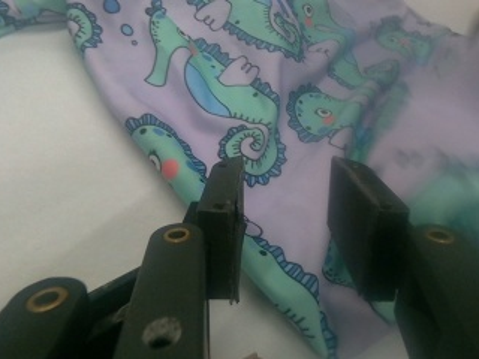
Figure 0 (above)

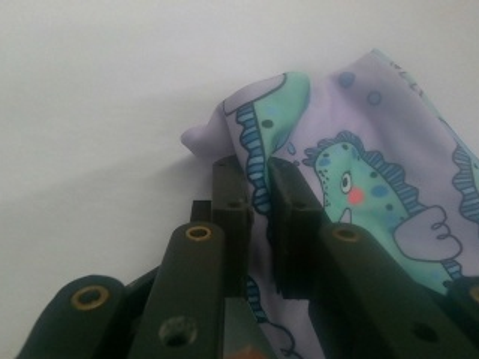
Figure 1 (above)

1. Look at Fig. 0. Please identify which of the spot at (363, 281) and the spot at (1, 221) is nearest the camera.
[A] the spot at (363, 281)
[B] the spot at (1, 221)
A
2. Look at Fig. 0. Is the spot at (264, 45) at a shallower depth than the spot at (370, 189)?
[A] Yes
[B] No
B
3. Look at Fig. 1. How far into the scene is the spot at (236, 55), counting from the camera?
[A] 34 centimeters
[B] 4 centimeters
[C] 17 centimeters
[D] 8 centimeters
C
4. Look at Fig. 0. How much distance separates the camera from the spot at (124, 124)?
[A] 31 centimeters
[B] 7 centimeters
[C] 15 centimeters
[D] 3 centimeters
C
